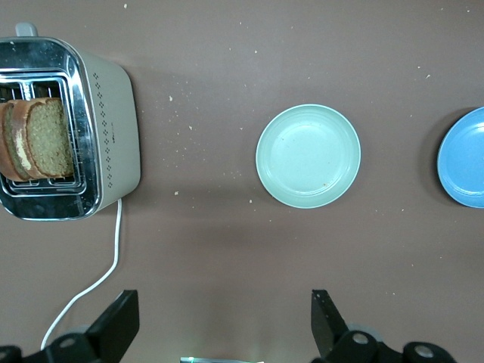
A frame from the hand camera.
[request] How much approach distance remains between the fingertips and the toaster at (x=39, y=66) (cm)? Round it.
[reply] around 23 cm
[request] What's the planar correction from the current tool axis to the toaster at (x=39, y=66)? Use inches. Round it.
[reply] left by 10 in; up by 8 in
